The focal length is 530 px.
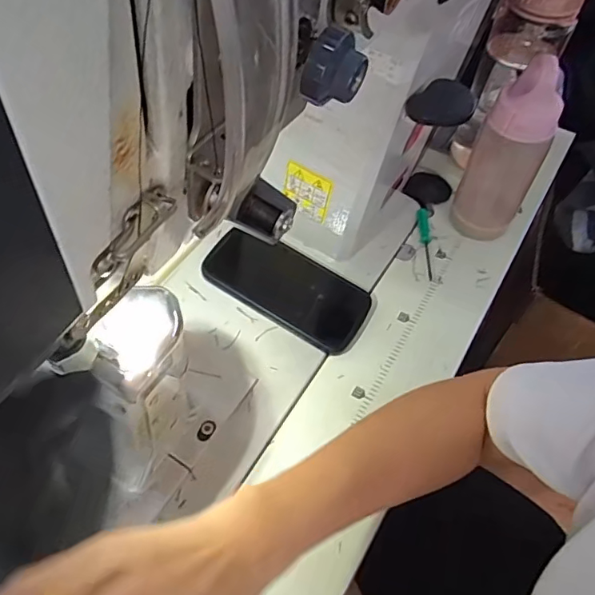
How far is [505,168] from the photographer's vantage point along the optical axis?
0.556 metres

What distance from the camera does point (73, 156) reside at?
12.9 centimetres

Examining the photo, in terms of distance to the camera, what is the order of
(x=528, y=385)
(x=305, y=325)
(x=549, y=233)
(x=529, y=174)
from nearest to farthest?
(x=528, y=385) < (x=529, y=174) < (x=305, y=325) < (x=549, y=233)

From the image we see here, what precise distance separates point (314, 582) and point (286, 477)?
0.146 metres

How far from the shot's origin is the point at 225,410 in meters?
0.462

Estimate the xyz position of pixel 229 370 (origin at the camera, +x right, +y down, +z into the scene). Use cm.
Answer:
(-6.3, 6.7, 48.6)

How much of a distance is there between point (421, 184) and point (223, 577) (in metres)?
0.511

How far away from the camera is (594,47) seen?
883 millimetres

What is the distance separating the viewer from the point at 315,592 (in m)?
0.405

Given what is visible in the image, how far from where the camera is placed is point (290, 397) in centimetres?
48.5

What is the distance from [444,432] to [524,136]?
0.288m

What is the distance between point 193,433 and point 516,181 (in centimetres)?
41.4

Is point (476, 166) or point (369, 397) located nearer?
point (369, 397)

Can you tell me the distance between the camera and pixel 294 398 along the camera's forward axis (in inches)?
19.16

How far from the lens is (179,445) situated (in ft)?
1.433

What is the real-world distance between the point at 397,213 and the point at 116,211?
1.592 ft

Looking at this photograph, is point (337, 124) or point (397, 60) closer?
point (397, 60)

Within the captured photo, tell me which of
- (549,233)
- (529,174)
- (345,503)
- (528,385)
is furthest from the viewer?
(549,233)

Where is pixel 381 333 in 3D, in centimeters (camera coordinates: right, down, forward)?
(8.4, 3.6, 52.9)

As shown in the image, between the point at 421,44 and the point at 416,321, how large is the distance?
0.267 meters

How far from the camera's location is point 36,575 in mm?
231

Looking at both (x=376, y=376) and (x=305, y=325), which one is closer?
(x=376, y=376)

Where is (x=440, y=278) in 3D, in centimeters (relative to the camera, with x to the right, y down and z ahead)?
(15.4, -2.0, 56.9)
